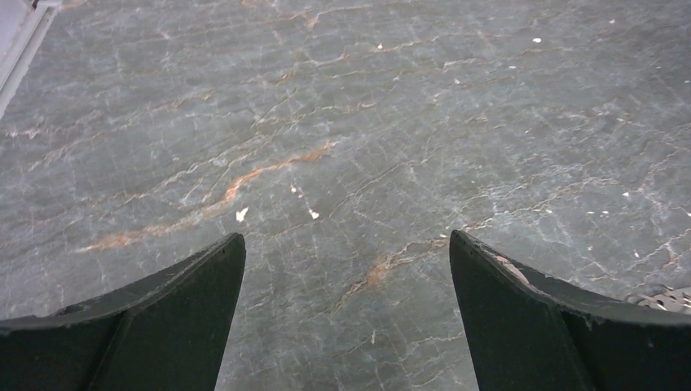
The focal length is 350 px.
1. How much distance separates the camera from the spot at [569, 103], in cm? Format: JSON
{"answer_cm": 29.9}
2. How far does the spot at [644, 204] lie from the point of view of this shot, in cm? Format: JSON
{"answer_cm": 24.8}
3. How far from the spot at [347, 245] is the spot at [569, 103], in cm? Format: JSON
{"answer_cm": 23.2}
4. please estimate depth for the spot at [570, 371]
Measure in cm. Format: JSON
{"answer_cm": 6.9}
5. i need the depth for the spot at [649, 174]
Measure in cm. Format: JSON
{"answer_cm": 26.2}
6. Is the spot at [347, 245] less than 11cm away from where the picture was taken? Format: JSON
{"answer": false}
